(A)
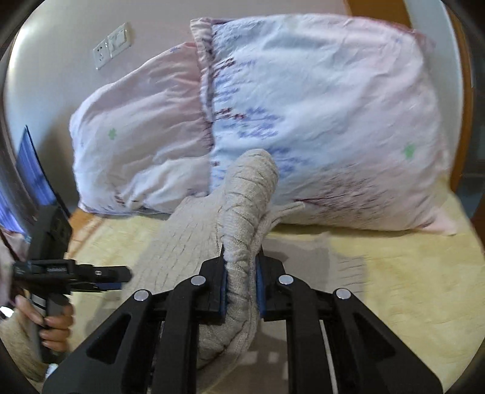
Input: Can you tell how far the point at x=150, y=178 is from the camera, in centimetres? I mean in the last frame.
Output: 33.0 cm
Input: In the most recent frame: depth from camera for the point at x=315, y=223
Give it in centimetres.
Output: 24.9 cm
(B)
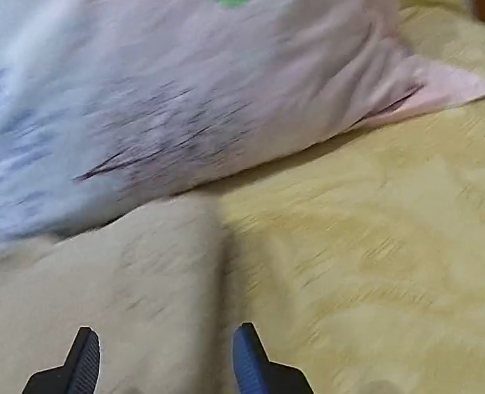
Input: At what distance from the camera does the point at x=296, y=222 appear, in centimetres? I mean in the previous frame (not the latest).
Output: 26.1 cm
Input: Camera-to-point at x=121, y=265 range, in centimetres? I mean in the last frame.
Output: 21.4 cm
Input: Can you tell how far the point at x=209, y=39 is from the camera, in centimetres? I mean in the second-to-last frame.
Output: 24.7 cm
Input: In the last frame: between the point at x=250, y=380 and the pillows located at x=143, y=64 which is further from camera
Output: The pillows located at x=143, y=64
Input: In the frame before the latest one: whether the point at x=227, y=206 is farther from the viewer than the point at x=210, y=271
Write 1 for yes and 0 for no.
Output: 1
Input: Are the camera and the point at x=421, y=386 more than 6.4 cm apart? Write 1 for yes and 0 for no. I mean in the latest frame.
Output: 1
